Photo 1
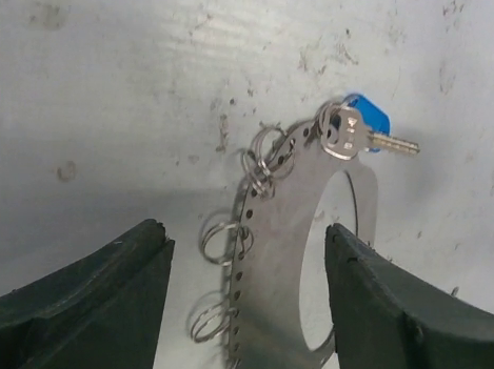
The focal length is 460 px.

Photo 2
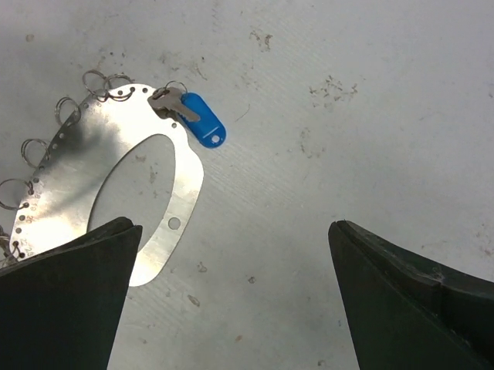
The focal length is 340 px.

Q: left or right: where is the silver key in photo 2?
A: left
